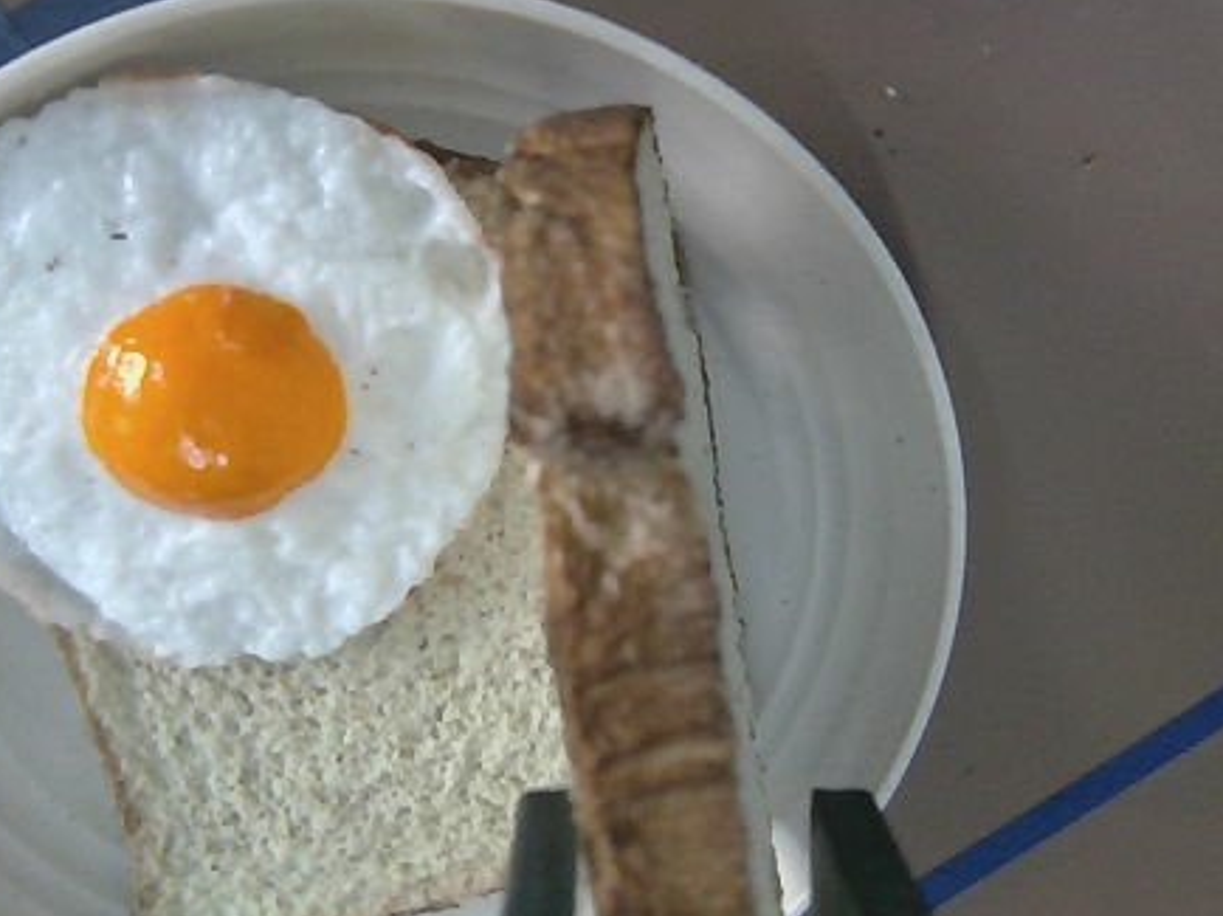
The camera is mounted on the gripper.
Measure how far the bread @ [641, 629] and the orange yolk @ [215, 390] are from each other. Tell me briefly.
Roughly 8.8 cm in a straight line.
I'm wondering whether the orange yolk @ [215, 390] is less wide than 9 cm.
yes
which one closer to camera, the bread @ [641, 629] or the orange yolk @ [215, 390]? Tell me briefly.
The bread, I think.
